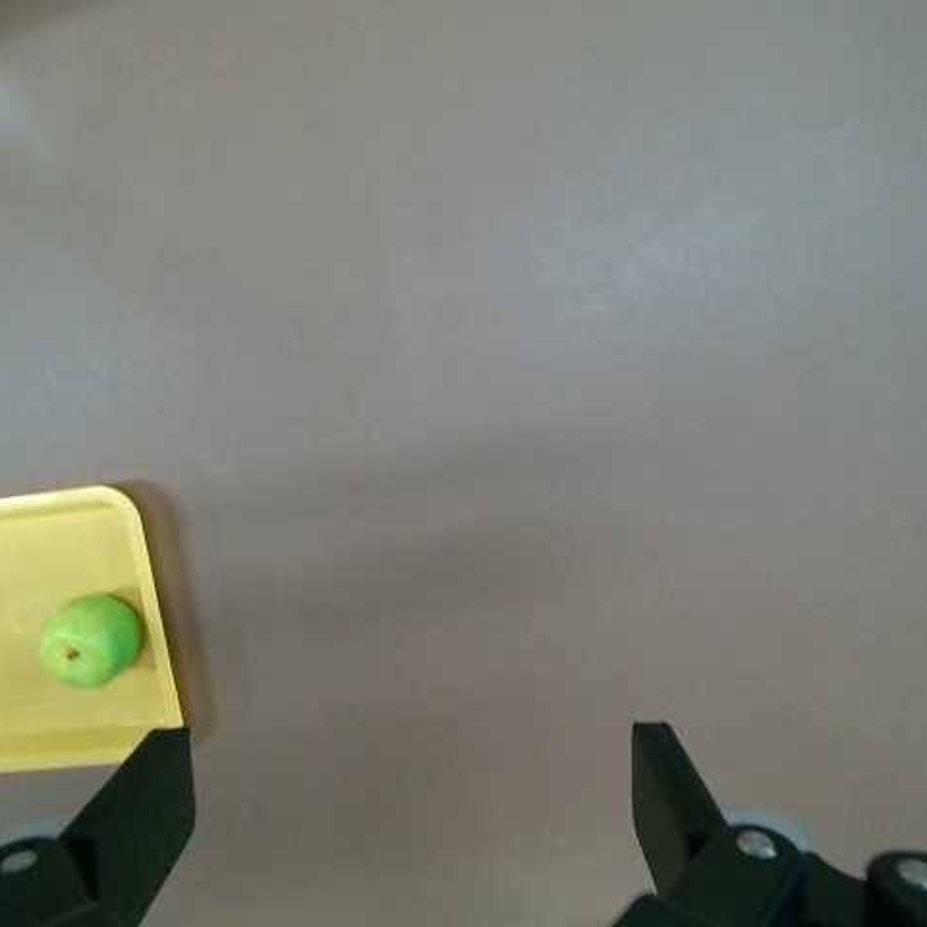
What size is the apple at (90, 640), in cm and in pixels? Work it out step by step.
Real size ≈ 7.6 cm
Edges: (59, 610), (121, 671)
Size in the image = √((121 − 59)² + (671 − 610)²) = 87 px
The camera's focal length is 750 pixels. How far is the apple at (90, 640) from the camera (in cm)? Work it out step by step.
Depth = focal length × real size ÷ size in the image = 750 × 7.6 ÷ 87 = 65.5 cm
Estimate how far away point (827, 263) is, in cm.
58.7
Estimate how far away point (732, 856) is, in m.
0.102
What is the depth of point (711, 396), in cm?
61.3
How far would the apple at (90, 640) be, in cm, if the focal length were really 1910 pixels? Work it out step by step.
Depth = focal length × real size ÷ size in the image = 1910 × 7.6 ÷ 87 = 166.9 cm
